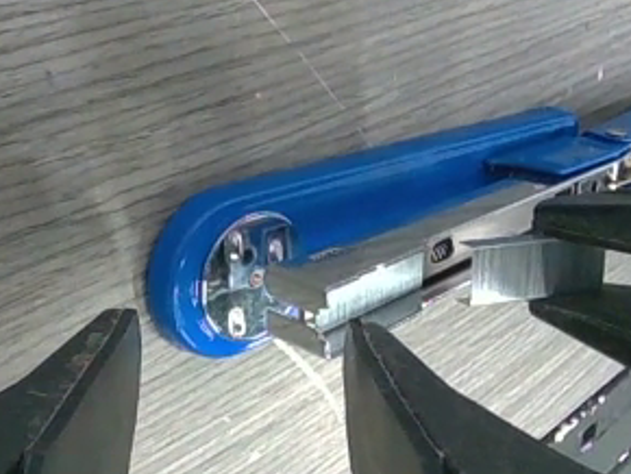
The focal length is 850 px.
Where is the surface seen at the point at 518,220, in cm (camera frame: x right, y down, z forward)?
(4.9, -0.4, 21.1)

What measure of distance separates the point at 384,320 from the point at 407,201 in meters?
0.04

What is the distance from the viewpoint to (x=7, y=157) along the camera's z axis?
144 millimetres

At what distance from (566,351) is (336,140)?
0.15 metres

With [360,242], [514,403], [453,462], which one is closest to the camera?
[453,462]

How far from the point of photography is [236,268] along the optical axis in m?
0.17

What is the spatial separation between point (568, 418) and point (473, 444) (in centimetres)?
25.7

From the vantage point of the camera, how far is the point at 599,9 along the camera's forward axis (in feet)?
0.90

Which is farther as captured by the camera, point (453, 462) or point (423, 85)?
point (423, 85)

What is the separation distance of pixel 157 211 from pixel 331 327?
0.04 m

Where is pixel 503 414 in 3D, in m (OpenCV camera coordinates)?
(0.063, 0.060, 0.292)

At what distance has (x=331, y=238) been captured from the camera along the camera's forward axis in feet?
0.62

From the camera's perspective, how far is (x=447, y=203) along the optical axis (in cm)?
21.6

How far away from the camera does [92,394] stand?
0.342 ft

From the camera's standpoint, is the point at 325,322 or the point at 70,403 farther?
the point at 325,322

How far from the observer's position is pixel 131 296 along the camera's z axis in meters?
0.17

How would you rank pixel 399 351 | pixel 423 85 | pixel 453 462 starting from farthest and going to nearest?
pixel 423 85
pixel 399 351
pixel 453 462

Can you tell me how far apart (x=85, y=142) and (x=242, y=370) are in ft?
0.23

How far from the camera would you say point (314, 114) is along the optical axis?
0.20 m

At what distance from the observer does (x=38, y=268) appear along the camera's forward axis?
0.15 m

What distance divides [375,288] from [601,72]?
151 millimetres

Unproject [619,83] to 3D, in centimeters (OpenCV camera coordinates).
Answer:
(10.2, -5.2, 29.5)
